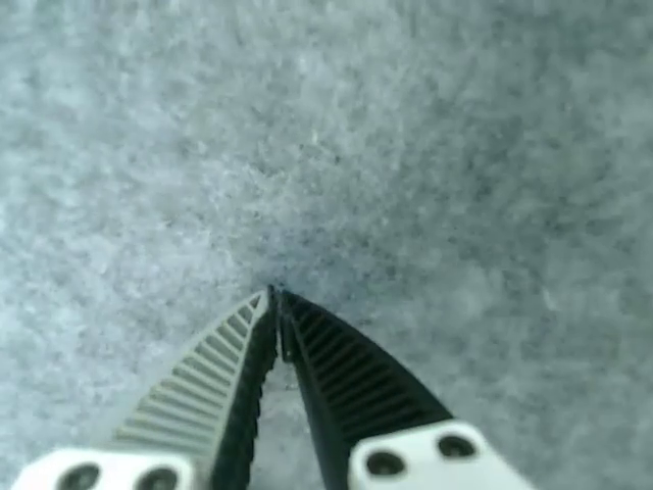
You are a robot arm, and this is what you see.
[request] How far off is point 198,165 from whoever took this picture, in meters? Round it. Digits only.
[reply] 0.14
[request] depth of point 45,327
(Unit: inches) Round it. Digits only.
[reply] 6
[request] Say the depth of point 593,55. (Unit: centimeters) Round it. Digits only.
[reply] 13
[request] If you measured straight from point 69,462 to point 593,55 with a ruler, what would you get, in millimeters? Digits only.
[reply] 157
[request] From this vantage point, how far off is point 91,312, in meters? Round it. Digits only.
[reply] 0.16
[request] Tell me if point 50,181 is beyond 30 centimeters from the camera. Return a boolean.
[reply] False
